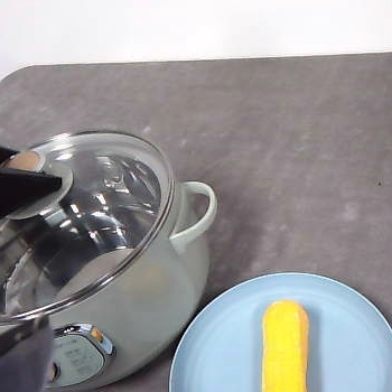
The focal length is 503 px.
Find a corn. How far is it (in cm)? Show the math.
Pixel: (285, 377)
Edges: (261, 378), (306, 378)
Size in the image = 306 − 261 = 45 px
Real size ≈ 3.7 cm
Distance = focal length × real size / size in the image = 503 × 3.7 / 45 = 41.4 cm
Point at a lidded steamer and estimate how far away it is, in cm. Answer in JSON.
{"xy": [146, 300], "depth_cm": 42.9}
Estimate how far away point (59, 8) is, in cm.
89.7
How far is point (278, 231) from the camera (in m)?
0.571
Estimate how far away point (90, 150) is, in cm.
53.0
